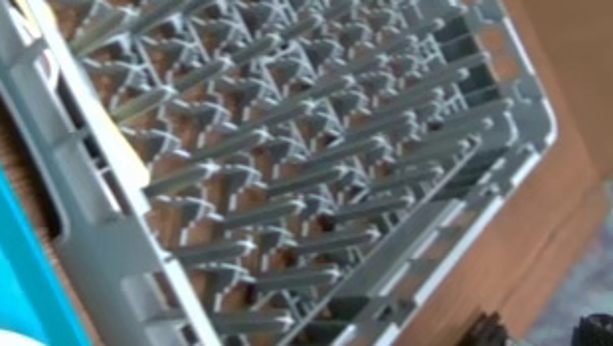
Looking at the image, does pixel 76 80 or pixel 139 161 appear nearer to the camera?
pixel 76 80

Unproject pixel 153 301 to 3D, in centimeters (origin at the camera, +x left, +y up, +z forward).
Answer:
(8.9, -7.3, 37.2)

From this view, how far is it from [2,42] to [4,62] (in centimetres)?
1.2

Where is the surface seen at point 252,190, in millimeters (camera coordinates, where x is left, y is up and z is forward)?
(44, -13, 508)

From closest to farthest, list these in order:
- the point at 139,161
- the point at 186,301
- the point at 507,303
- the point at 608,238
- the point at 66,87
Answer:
the point at 66,87 → the point at 186,301 → the point at 139,161 → the point at 507,303 → the point at 608,238

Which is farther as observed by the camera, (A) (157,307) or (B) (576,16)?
(B) (576,16)

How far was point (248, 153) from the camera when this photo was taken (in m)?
0.50

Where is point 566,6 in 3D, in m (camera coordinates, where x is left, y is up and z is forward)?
(-0.361, 0.233, 0.900)

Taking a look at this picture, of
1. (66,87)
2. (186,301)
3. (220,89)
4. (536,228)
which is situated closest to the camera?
(66,87)

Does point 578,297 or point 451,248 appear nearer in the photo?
point 451,248

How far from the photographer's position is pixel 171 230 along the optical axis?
45.2cm

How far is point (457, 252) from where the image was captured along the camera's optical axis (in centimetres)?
52.5

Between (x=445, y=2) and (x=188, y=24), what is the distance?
1.043 feet

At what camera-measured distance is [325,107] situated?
56.6 centimetres

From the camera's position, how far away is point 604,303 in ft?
3.44

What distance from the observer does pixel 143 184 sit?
1.357 feet

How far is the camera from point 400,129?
0.64 meters

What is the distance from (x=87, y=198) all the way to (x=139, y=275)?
0.05 meters

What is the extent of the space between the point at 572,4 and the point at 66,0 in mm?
723

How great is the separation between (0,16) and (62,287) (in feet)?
0.54

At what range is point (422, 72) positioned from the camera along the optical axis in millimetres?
684

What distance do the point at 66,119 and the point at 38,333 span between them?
0.442ft

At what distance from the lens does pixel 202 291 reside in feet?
1.51
